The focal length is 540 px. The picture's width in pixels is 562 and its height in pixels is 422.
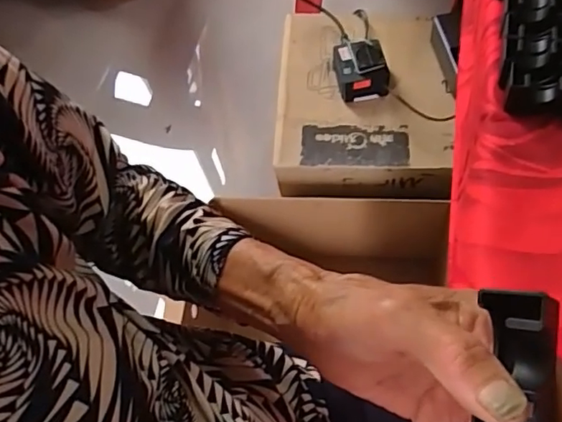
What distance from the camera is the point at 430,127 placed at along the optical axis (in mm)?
806

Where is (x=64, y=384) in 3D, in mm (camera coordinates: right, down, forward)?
(-86, 70, 221)

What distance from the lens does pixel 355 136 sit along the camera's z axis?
0.811m

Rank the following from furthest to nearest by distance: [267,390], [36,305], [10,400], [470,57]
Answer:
[470,57] > [267,390] > [36,305] > [10,400]

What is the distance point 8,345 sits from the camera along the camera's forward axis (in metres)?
0.205

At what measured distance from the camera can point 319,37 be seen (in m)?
0.925

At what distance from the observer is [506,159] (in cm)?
39.5

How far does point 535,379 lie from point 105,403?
0.570 ft

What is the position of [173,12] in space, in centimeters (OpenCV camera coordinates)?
(-28.5, -53.1, 152.5)

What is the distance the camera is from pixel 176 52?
1.553m

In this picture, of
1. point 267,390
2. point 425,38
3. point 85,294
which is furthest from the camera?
point 425,38

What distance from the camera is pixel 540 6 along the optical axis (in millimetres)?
455

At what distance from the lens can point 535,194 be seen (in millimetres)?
377

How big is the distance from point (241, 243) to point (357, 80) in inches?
22.17

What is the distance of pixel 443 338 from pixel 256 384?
0.674 ft

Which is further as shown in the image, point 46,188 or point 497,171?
point 497,171

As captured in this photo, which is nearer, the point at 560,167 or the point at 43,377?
the point at 43,377

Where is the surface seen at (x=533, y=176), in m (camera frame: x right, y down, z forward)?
(0.185, -0.025, 0.385)

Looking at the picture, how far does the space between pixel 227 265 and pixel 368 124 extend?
569 millimetres

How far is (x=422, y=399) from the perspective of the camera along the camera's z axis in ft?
0.802

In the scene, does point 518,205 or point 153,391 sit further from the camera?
point 518,205

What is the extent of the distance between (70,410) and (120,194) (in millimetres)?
157

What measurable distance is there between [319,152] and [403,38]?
0.962ft
